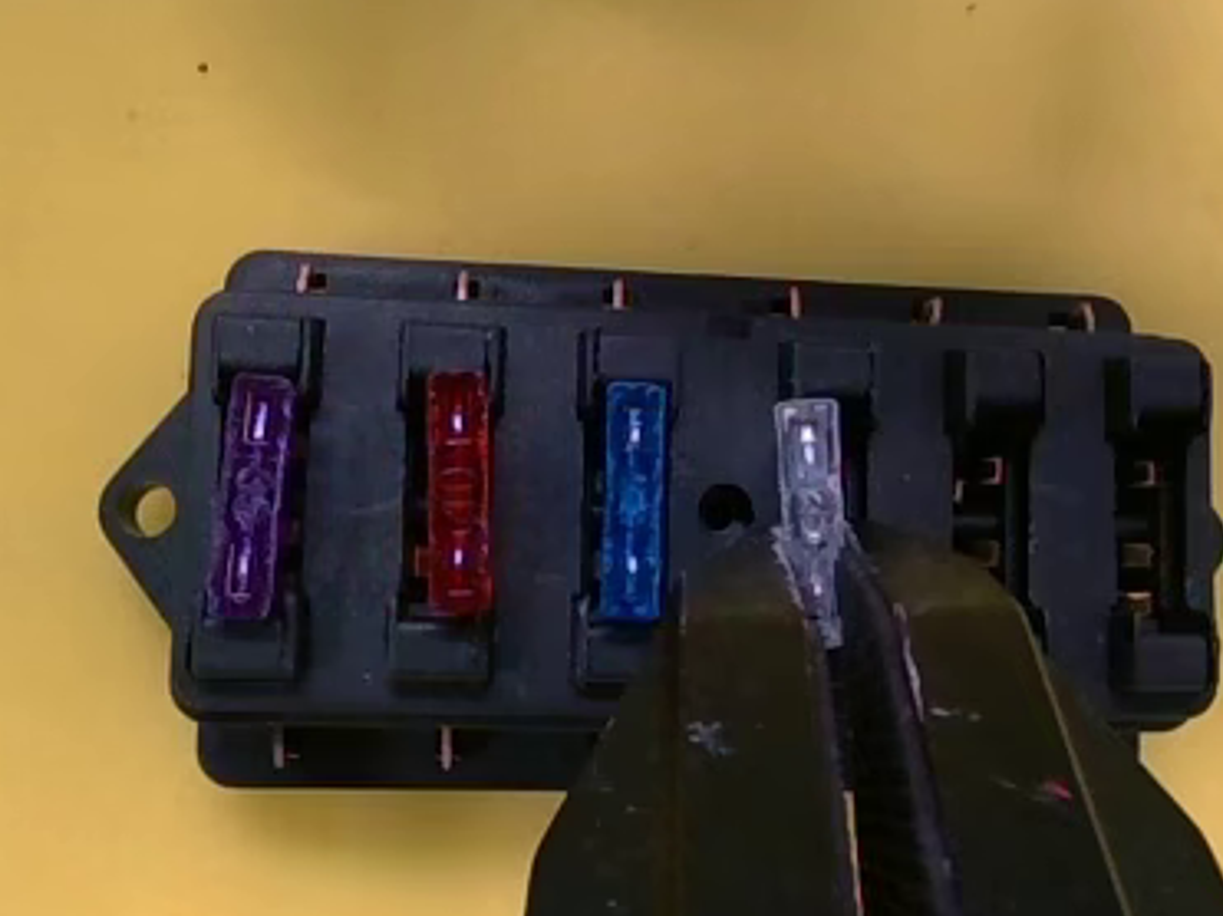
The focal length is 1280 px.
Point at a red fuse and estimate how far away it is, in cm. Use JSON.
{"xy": [456, 492], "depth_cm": 10.4}
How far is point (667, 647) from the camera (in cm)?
8.3
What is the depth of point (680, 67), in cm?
14.0
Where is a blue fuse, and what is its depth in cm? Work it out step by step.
Position in the image: (627, 499)
Edge pixels: (629, 625), (637, 381)
Span in the image = sqrt((637 - 629)**2 + (625 - 381)**2) = 244 px
Physical span ~ 2.0 cm
Distance = focal length * physical span / span in the image = 1280 * 2.0 / 244 = 10.5 cm
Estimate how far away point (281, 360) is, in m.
0.106
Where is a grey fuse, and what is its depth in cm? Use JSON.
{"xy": [802, 492], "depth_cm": 10.7}
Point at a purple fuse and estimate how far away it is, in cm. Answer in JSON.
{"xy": [258, 492], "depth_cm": 10.3}
